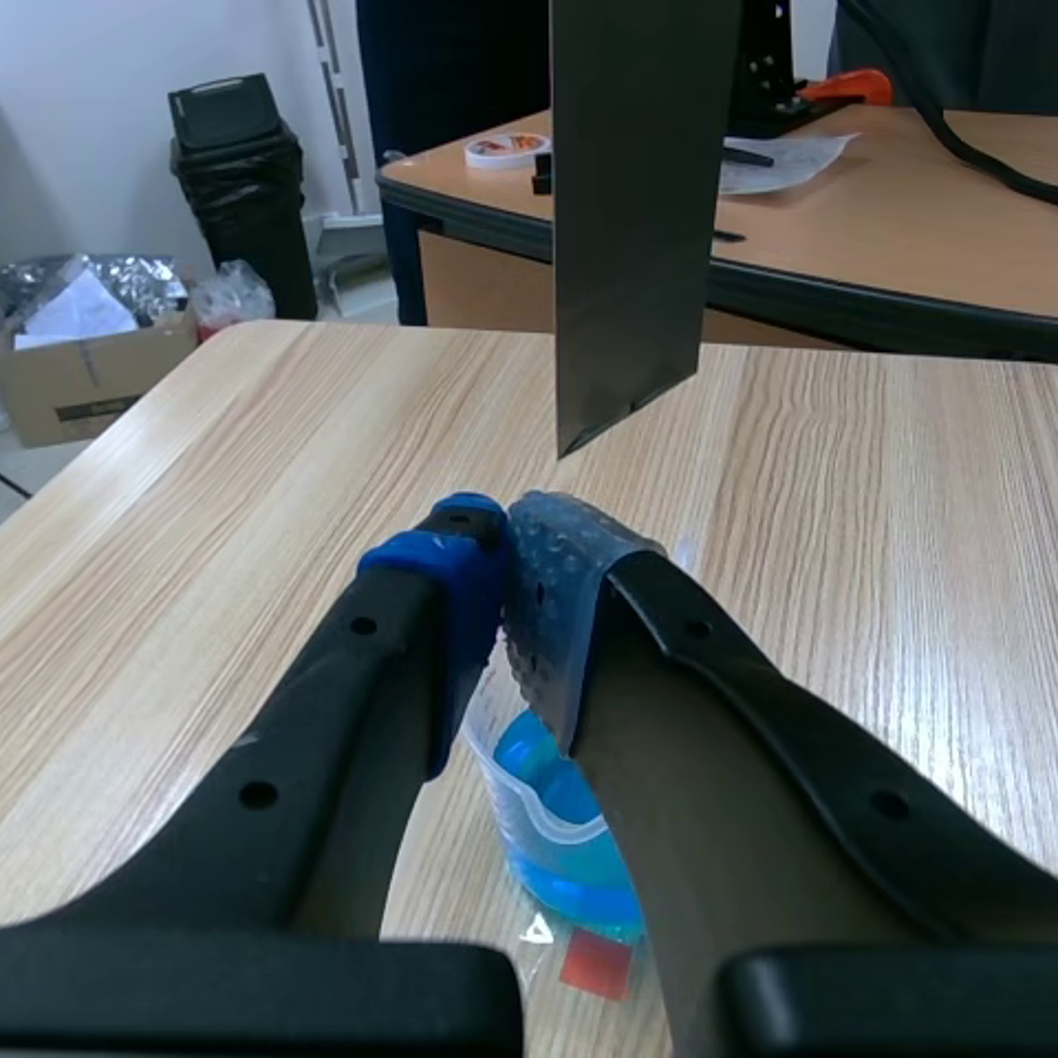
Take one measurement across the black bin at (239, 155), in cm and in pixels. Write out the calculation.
True size ≈ 27.9 cm
Edges: (190, 205), (302, 194)
Size in pixels = √((302 - 190)² + (205 - 194)²) = 113 px
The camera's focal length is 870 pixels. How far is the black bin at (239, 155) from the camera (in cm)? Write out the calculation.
Depth = focal length × true size / size in pixels = 870 × 27.9 / 113 = 214.8 cm
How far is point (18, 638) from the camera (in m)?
0.438
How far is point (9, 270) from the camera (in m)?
2.138
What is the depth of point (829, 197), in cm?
69.3
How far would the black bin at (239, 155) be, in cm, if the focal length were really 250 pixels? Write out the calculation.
Depth = focal length × true size / size in pixels = 250 × 27.9 / 113 = 61.7 cm
